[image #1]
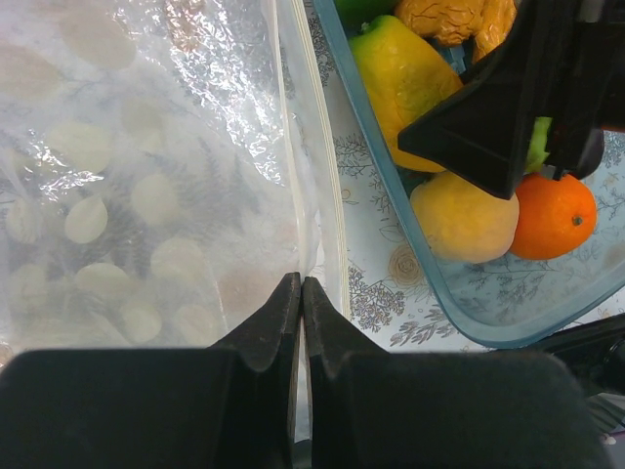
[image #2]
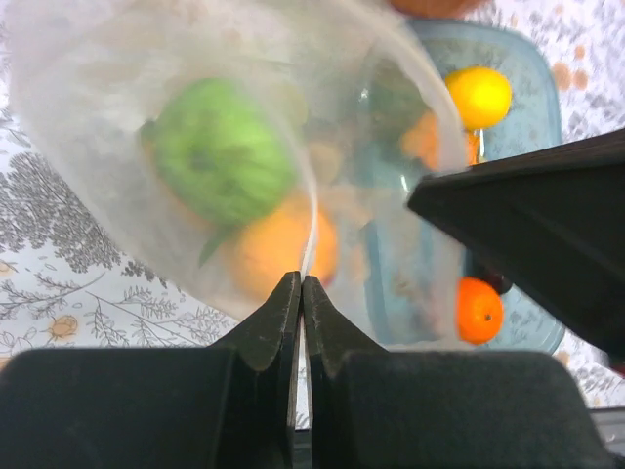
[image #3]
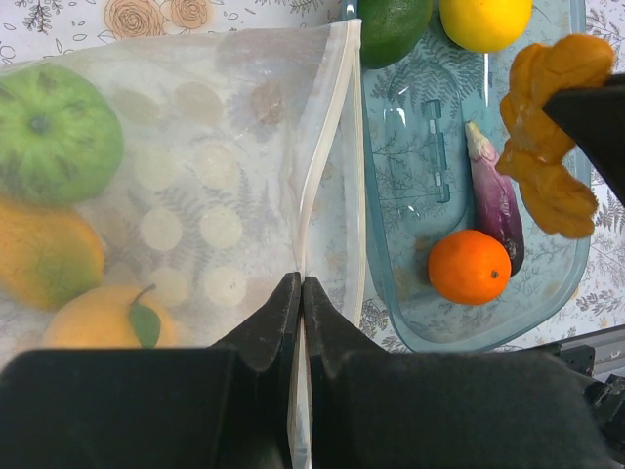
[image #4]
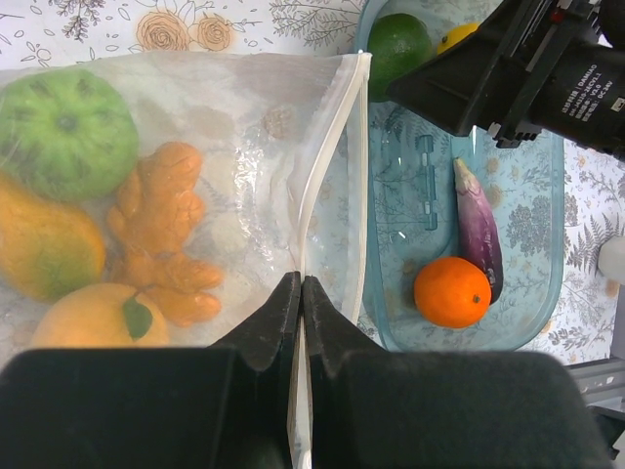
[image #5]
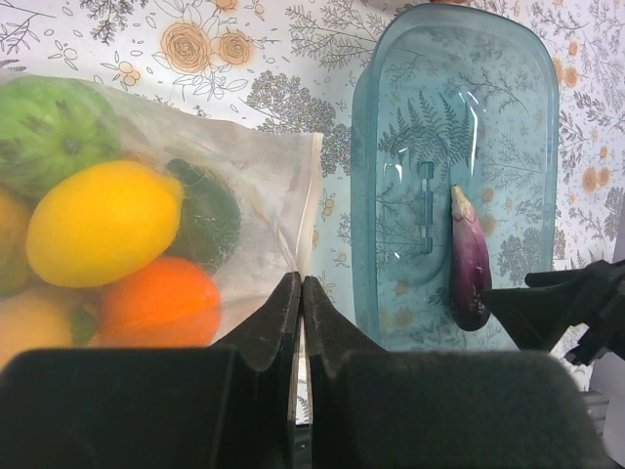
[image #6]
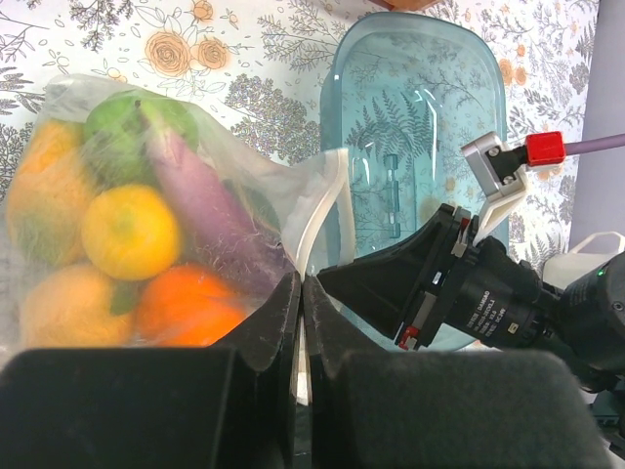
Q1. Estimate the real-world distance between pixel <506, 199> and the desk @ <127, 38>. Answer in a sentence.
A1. The distance is about 32.9 cm.

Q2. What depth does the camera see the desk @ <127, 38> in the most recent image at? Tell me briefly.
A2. Around 32.8 cm.

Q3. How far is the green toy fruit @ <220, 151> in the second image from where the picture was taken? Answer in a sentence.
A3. That's 32.5 cm.

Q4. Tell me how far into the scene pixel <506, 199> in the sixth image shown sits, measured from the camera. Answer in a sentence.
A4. I'd estimate 23.3 cm.

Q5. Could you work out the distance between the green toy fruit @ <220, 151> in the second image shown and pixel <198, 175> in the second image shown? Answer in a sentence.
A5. I'd say 2.7 cm.

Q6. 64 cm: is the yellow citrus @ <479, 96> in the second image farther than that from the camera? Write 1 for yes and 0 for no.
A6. 0

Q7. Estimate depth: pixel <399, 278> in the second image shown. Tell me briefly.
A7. 40.0 cm, roughly.

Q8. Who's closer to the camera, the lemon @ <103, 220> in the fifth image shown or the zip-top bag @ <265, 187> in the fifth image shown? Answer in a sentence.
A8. Pretty sure it's the lemon.

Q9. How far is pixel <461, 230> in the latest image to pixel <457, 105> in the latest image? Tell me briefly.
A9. 35.1 cm or so.

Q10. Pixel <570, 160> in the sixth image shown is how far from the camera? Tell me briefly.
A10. Close to 68.9 cm.

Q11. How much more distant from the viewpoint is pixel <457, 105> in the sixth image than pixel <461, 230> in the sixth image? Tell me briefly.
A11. 28.0 cm.

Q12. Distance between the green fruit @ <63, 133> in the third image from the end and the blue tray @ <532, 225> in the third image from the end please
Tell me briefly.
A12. Roughly 53.9 cm in a straight line.

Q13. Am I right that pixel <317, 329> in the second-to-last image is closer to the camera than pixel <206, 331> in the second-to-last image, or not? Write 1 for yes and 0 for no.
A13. 1

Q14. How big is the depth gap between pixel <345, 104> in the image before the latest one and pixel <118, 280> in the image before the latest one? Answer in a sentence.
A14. It's 14.1 cm farther away.

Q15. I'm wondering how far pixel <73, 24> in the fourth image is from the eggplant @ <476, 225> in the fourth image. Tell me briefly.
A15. About 41.4 cm apart.

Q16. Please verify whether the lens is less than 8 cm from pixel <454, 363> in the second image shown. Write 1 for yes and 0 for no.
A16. 1

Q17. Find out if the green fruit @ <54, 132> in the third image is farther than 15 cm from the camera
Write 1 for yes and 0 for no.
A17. 1

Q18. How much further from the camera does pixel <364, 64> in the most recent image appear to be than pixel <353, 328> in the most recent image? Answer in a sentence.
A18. That's about 36.0 cm.

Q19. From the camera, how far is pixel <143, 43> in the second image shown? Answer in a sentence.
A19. That's 34.3 cm.

